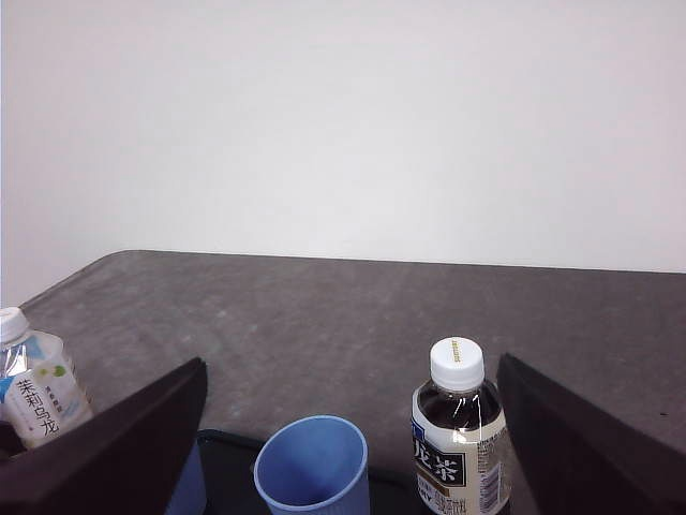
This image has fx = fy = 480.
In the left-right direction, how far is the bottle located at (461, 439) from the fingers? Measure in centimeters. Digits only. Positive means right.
6.2
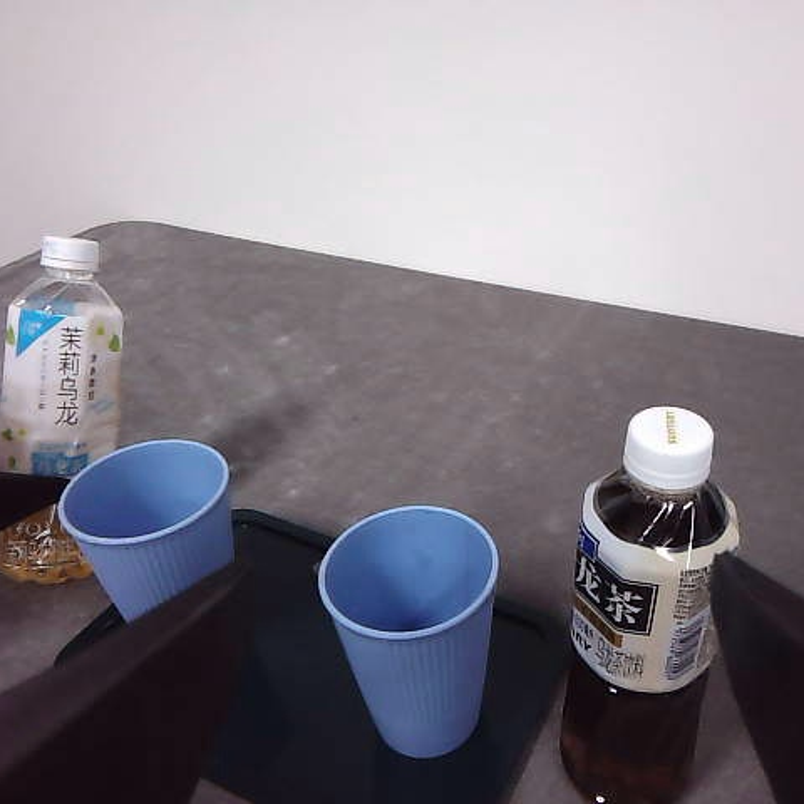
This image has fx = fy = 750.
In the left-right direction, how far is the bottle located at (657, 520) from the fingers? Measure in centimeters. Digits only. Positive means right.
6.3
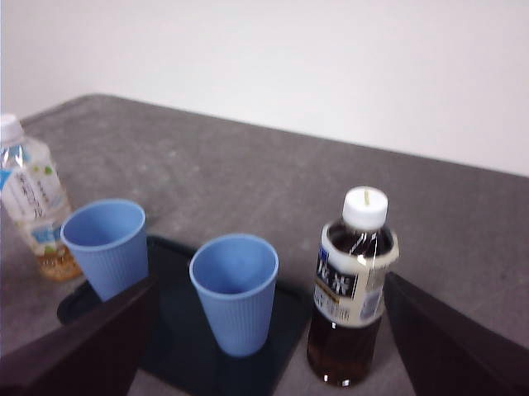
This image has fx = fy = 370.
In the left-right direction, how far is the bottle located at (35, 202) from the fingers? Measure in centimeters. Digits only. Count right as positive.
-25.3
